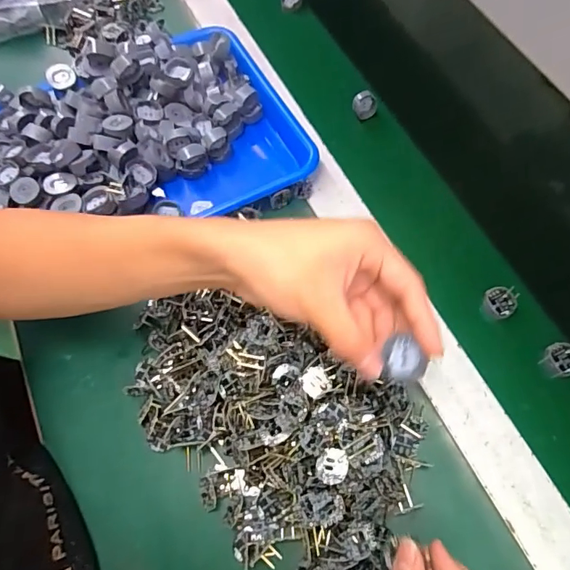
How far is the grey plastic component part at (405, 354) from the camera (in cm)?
27.3
